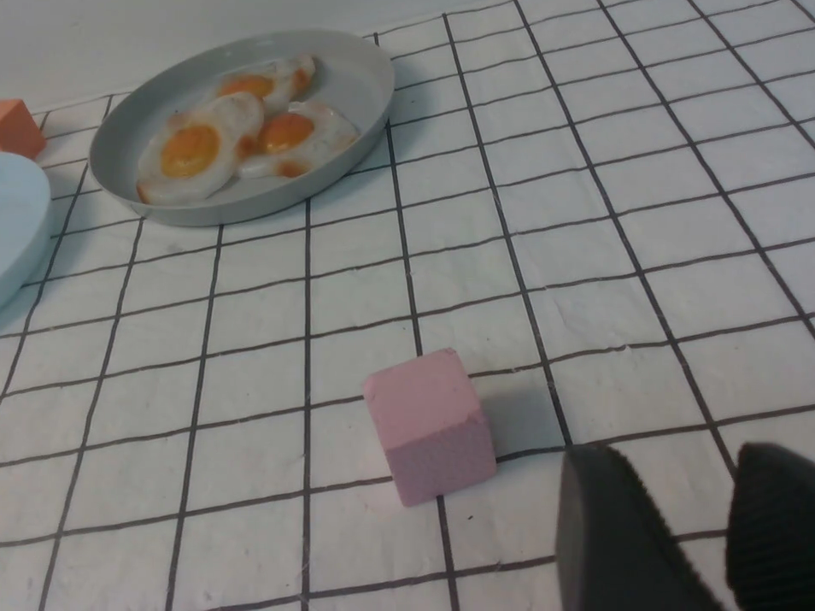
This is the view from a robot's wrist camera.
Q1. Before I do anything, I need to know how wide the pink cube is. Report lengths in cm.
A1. The true width of the pink cube is 3.4 centimeters.

